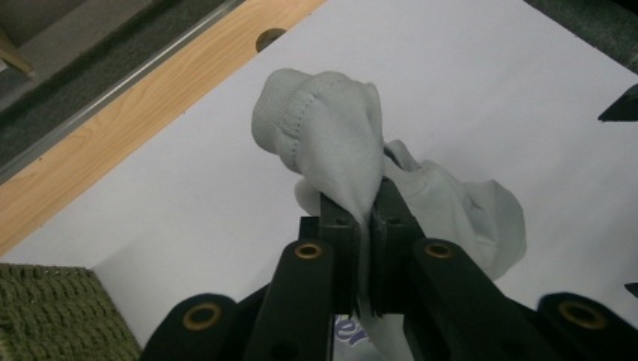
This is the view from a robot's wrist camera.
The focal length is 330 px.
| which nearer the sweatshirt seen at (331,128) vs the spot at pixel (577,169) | The sweatshirt seen at (331,128). |
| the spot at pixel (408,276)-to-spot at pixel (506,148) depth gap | 26 cm. |
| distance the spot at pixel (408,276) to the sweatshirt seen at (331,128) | 4 cm. |
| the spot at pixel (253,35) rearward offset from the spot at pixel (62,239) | 8 cm. |
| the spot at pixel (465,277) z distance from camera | 6 cm. |
